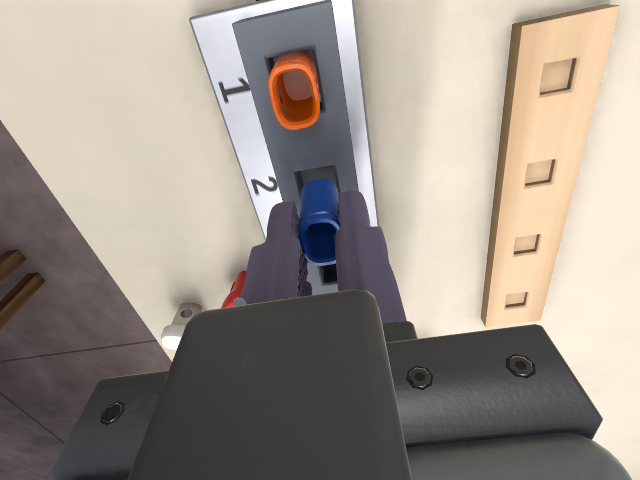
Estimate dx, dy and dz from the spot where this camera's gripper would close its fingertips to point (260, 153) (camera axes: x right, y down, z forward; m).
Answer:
(-0.032, -0.039, 0.032)

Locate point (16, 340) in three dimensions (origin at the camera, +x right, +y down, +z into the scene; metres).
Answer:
(-1.268, 0.420, 1.487)

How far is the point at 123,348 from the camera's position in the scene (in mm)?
1522

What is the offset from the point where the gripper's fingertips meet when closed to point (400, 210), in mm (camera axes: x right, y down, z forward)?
(49, -11, 62)

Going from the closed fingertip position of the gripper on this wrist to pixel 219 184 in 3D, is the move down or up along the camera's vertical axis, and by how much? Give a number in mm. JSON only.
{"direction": "up", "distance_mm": 25}

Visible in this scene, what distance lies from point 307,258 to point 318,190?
3.1 cm

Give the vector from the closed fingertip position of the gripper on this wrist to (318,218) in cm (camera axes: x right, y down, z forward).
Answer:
(-0.1, -0.1, -1.9)

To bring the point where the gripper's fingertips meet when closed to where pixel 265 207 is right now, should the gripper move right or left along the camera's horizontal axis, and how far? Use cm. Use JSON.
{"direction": "left", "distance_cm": 3.3}

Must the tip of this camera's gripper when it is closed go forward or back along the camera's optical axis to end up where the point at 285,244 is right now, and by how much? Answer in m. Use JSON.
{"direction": "back", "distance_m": 0.033}

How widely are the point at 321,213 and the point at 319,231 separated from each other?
0.091 ft

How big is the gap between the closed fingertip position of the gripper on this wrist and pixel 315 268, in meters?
0.06

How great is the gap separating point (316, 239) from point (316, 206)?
0.072 ft

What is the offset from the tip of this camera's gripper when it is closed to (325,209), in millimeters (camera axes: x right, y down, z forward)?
(1, -5, -14)

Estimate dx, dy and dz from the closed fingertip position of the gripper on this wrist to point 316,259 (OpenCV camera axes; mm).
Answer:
(-2, 16, -6)

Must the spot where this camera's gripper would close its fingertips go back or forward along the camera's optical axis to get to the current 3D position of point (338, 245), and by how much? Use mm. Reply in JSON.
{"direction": "back", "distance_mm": 38}

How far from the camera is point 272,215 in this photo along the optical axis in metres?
0.14

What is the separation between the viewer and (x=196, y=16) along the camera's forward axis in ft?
0.51

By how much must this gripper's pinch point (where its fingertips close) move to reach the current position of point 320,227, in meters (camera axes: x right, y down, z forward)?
(-0.001, 0.001, 0.014)

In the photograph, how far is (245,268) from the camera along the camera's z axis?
247mm

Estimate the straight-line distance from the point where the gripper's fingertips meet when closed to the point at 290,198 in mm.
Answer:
35
